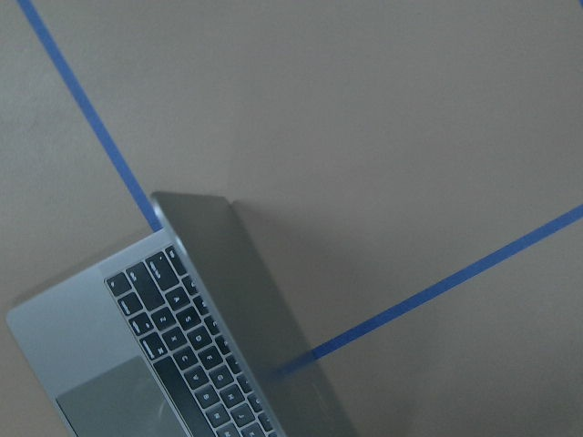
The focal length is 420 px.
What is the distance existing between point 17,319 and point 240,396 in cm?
20.0

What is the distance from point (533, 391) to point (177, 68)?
1.346 feet

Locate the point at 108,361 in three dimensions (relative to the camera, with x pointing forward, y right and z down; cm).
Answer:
(35.3, -15.3, 11.9)

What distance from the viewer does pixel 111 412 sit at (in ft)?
1.172

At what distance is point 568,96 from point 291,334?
297 mm

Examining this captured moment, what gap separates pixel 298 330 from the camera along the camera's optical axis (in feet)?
1.174

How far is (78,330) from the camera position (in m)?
0.354

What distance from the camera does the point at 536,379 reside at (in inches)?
14.41

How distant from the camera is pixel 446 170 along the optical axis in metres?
0.350

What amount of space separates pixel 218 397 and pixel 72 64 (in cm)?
30.1

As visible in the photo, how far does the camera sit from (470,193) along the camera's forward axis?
351 mm

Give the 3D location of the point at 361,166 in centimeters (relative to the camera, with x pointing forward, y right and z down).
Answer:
(35.1, 5.8, -4.5)

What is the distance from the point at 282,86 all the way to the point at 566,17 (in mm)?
234

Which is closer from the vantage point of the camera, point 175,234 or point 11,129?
point 175,234

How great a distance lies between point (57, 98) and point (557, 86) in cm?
41.0

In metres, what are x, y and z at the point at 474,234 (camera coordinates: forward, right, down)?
(0.354, 0.153, 0.012)

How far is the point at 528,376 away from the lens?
0.366 metres

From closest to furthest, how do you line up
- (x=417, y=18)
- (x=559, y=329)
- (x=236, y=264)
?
(x=236, y=264) < (x=417, y=18) < (x=559, y=329)

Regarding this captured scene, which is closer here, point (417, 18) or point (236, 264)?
point (236, 264)

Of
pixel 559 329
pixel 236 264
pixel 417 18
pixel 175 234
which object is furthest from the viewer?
pixel 559 329

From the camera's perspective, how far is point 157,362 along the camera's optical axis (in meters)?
0.351

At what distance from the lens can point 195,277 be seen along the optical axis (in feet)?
0.717
